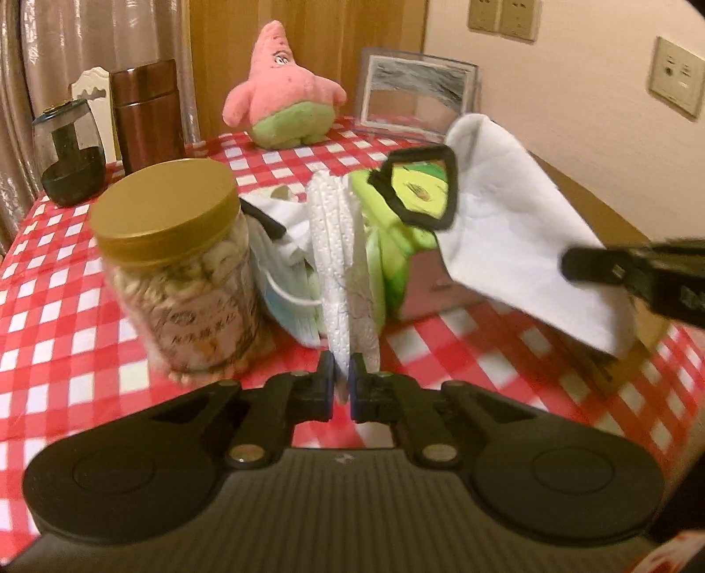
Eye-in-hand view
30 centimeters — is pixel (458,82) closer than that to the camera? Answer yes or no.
no
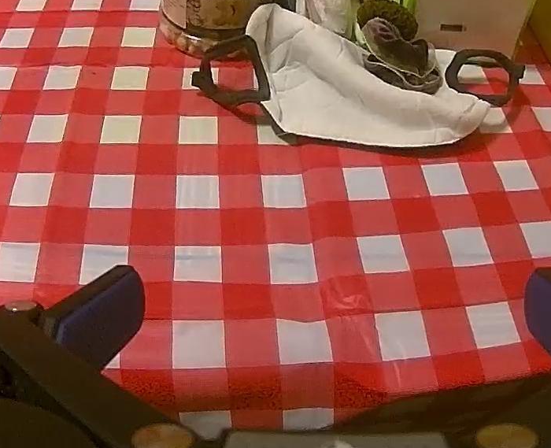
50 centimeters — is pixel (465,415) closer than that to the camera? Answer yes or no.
yes
